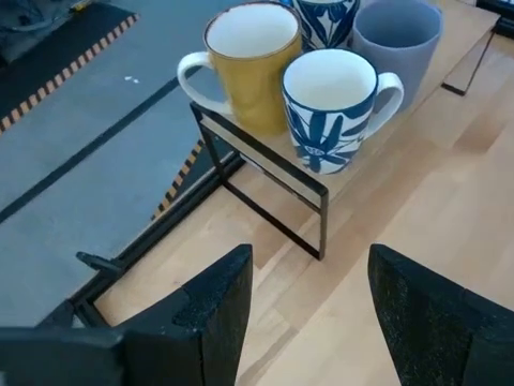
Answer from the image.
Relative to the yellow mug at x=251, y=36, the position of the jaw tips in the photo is lower.
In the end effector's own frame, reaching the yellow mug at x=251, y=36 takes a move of 37 millimeters to the left, 87 millimeters up and 275 millimeters forward.
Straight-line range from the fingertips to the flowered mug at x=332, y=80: 232 millimeters.
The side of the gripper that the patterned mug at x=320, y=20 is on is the right.
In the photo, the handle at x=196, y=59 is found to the left of the gripper.
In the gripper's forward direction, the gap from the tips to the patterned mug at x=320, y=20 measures 375 millimeters.
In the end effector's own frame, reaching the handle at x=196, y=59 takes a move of 92 millimeters to the left, 66 millimeters up and 273 millimeters forward.
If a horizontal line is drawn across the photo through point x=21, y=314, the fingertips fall above it.
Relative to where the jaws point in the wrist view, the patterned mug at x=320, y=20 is 113 millimeters up.
